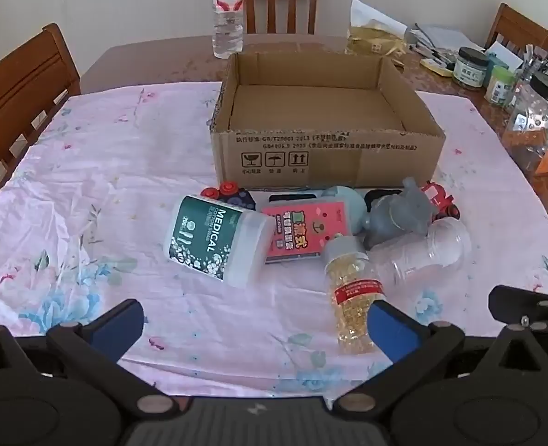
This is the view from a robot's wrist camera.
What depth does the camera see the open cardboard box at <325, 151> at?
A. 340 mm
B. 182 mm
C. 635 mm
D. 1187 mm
A
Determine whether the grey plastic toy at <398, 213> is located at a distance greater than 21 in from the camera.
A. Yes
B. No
B
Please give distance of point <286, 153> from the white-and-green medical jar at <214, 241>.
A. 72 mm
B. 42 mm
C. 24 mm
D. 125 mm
D
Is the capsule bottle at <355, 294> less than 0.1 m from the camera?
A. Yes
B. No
B
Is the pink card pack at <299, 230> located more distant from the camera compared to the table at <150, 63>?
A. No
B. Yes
A
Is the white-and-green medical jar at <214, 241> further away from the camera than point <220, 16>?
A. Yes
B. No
B
